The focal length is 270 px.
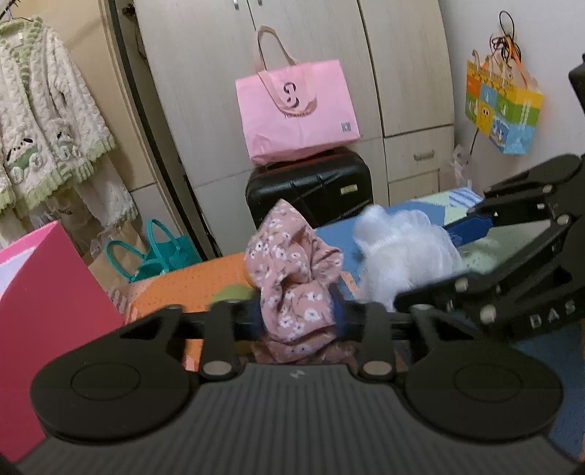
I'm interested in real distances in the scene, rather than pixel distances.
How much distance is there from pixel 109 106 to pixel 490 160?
1380 mm

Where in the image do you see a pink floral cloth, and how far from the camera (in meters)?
(293, 270), 0.123 meters

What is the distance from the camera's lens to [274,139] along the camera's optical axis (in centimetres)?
70.4

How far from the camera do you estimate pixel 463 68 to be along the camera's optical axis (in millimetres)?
722

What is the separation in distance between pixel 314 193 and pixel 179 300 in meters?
0.540

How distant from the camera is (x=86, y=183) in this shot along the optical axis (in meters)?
0.765

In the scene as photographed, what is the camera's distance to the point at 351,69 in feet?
2.487

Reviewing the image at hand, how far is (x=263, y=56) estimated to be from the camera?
0.701 metres

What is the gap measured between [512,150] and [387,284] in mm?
713

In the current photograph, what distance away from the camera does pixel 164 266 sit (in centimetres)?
73.8

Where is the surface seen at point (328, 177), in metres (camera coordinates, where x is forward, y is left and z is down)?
(0.701, -0.086, -0.125)

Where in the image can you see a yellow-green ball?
[230,294]

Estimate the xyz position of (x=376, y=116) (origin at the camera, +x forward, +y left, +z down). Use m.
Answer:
(0.852, -0.275, -0.372)

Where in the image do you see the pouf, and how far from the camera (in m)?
(402, 252), 0.145 m

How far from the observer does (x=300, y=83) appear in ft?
2.242

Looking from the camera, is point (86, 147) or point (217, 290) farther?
point (86, 147)

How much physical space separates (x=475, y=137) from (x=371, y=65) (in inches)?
18.30

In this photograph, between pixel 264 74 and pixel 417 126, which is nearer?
pixel 264 74

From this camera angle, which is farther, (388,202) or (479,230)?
(388,202)

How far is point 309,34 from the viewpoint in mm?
683
